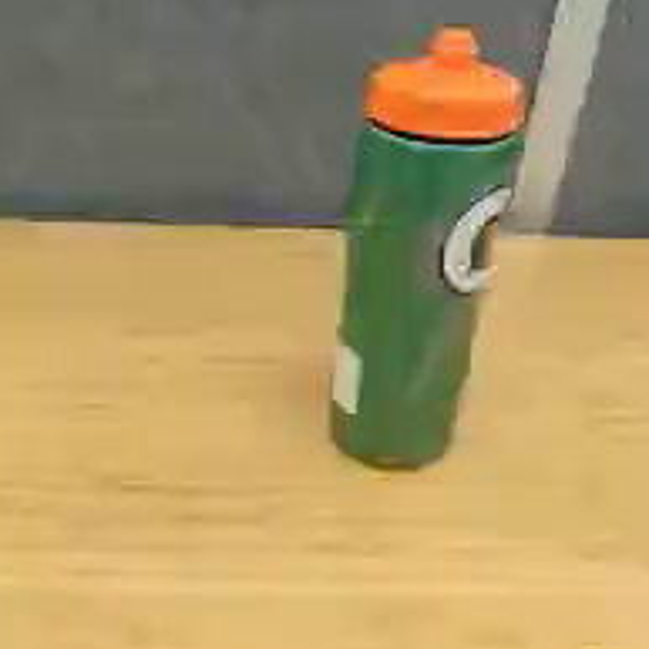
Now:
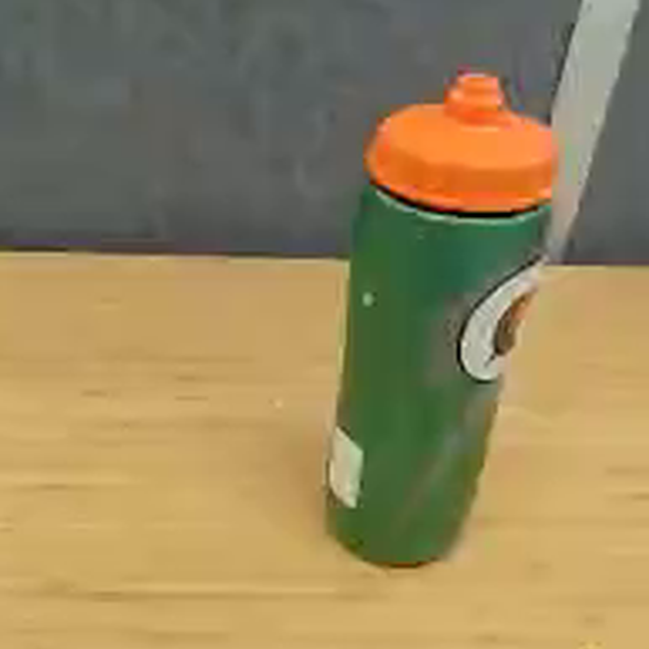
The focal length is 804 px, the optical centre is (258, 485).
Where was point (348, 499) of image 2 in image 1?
[348, 406]
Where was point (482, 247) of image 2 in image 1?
[460, 170]
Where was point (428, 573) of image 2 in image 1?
[419, 476]
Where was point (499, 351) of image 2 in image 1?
[477, 265]
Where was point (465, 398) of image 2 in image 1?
[448, 307]
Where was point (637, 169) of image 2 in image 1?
[616, 147]
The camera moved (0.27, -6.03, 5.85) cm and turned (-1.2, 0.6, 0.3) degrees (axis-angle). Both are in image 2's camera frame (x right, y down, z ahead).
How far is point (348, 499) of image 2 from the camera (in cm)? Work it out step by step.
In image 1: (348, 406)
Lens distortion: small
With the camera's turn undone = (348, 406) rotated by (1.2, -0.6, -0.3) degrees = (339, 389)
Shift in y = 389 - 499 = -110 px
Pixels from centre = 389 - 485 = -96 px
Depth = (focal length × move down - pixels from centre × move ahead) / shift = (804 × (-6.03) - (-96) × 5.85) / (-110) = (-4848.12 - (-561.6)) / (-110) = -4286.52 / (-110) = 39.0 cm
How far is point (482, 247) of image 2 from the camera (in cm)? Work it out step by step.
In image 1: (460, 170)
Lens distortion: small
With the camera's turn undone = (460, 170) rotated by (1.2, -0.6, -0.3) degrees = (451, 150)
Shift in y = 150 - 247 = -97 px
Pixels from centre = 150 - 485 = -335 px
Depth = (focal length × move down - pixels from centre × move ahead) / shift = (804 × (-6.03) - (-335) × 5.85) / (-97) = (-4848.12 - (-1959.75)) / (-97) = -2888.37 / (-97) = 29.8 cm
